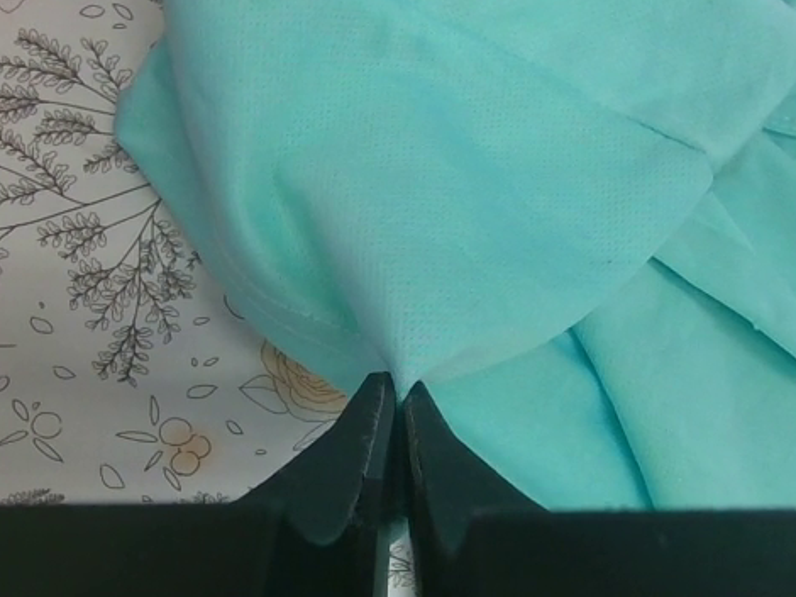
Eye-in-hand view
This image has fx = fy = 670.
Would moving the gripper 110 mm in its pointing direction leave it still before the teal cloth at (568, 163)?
nope

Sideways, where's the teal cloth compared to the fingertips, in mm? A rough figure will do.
48 right

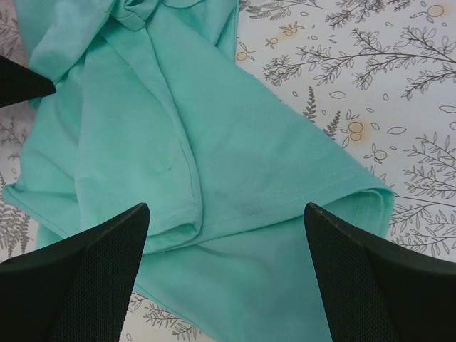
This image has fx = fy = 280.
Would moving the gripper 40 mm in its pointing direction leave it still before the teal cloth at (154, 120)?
yep

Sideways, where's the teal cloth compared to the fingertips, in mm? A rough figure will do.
57 left

